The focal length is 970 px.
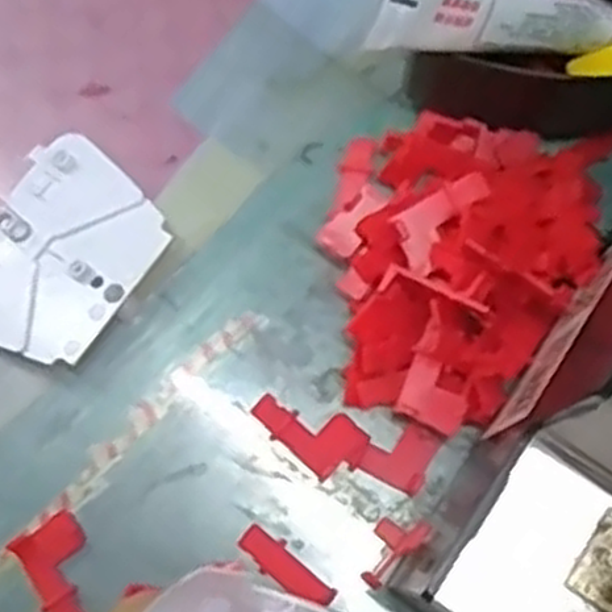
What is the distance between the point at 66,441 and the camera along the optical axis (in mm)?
342

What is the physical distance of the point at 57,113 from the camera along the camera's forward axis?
0.374 metres

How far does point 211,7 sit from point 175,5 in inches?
0.55

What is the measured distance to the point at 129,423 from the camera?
1.131 feet

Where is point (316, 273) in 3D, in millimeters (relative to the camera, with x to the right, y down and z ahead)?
(4, -12, 359)

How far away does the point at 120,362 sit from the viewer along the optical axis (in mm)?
348

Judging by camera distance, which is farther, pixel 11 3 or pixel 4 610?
pixel 11 3

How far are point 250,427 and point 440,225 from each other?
0.317 feet

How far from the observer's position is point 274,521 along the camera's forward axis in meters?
0.337

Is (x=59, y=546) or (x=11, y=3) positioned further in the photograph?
(x=11, y=3)

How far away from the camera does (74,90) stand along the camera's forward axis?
1.241ft

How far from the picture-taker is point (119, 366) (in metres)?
0.348

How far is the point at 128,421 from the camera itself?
0.345 m

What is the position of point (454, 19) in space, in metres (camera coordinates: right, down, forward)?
(0.046, -0.088, 0.303)

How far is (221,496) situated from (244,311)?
0.220 feet

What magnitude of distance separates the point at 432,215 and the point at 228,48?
0.113 m

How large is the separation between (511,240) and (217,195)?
0.110 m

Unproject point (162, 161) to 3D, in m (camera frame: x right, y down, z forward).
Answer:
(-0.054, -0.054, 0.369)

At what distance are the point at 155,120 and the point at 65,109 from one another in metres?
0.035

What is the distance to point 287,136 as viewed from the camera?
0.373 metres

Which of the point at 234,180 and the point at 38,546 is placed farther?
the point at 234,180
